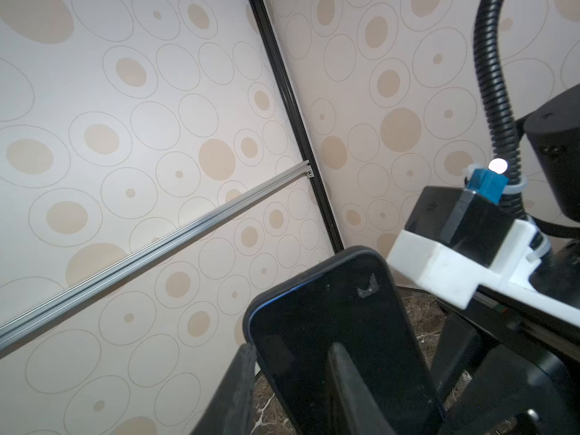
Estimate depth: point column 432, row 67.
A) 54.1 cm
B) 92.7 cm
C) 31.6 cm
A
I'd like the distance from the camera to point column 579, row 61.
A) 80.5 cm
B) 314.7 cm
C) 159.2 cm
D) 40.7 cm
D
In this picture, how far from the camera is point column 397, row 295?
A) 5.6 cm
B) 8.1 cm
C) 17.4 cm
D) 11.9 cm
D
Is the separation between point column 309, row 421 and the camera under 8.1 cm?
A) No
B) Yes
A
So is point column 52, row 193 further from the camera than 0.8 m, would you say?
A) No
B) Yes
A
